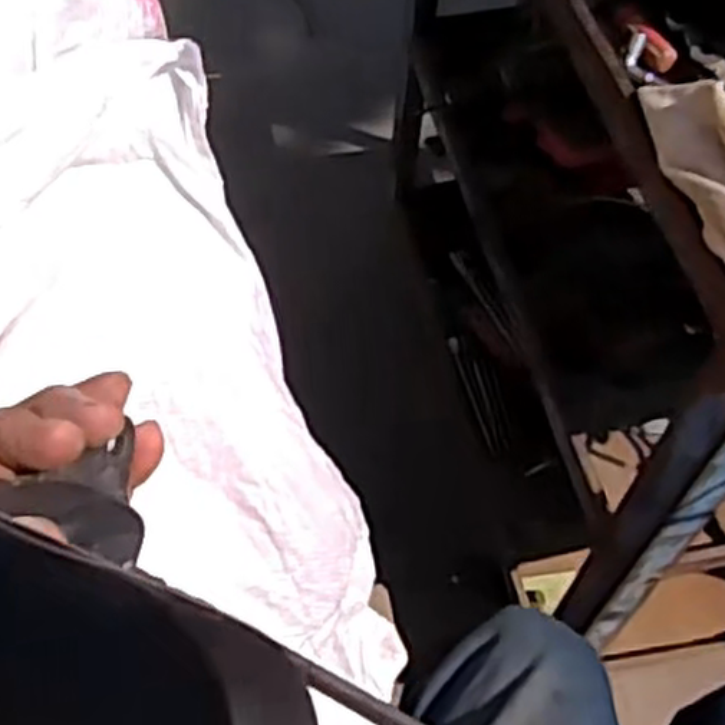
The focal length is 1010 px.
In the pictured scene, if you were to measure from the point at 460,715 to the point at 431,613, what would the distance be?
0.467 metres

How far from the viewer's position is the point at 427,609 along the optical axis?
3.758 feet

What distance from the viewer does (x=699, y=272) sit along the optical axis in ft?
1.882

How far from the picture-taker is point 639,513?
727mm

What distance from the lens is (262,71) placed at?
4.937 feet

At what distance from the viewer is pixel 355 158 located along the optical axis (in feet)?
4.819

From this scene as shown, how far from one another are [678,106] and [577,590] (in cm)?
42.4

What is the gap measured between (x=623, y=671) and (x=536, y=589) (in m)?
0.181

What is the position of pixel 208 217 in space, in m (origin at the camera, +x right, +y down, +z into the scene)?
(-0.079, -0.076, 0.513)

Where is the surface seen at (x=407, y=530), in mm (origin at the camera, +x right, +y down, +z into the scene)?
(49, 181, 1176)

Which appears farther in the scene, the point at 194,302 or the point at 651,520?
the point at 651,520

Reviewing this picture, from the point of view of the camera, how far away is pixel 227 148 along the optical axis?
1.467m

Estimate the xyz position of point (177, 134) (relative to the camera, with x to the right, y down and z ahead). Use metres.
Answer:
(-0.092, -0.114, 0.491)

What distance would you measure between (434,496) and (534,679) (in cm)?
49.9

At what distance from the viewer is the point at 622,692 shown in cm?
116.1

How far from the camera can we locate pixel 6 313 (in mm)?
385

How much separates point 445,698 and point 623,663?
1.761 ft

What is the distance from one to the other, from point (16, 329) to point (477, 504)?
802 mm

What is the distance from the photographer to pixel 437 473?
1.173 meters
